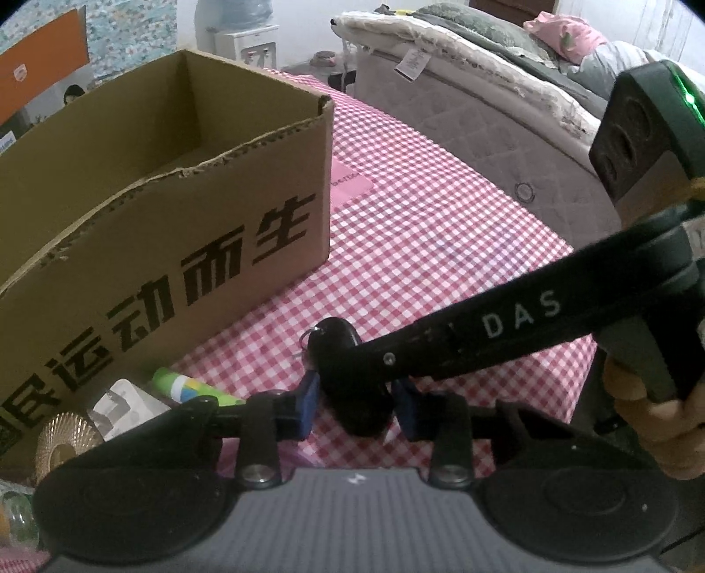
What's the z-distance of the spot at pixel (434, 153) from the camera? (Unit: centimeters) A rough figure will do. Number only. 30
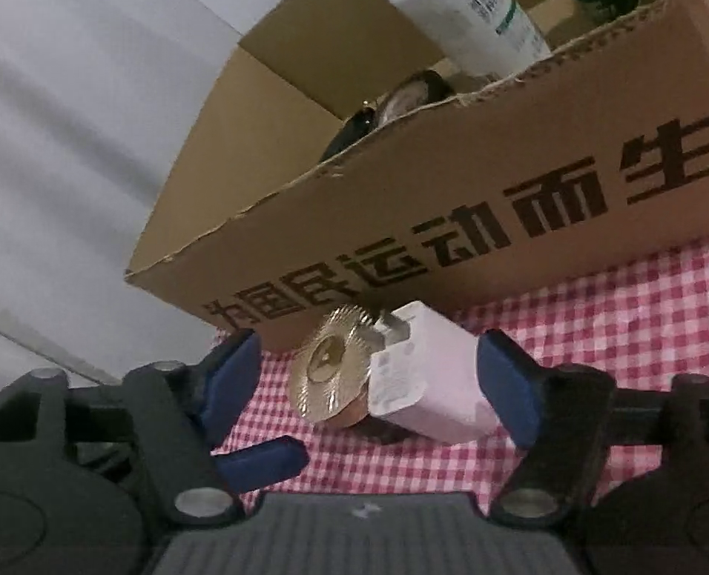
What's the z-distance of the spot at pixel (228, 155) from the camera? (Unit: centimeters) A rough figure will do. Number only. 37
